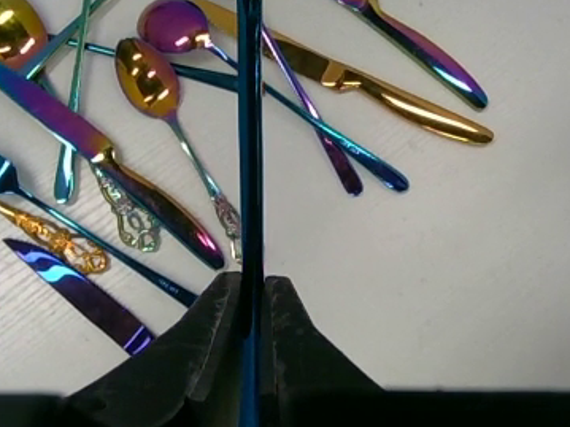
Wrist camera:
Tell me how far into the scene the spot at (127, 80) sits, measured from the camera. I need it in inches.
Answer:
~15.2 inches
The spot at (481, 289) vs the spot at (132, 369): is the first one nearer the camera?
Answer:
nope
Can you tell how far the spot at (378, 180) is from the camera? I need it in inches.
Answer:
~15.6 inches
distance camera the spot at (53, 278)
I need it in inches.
Answer:
~15.0 inches
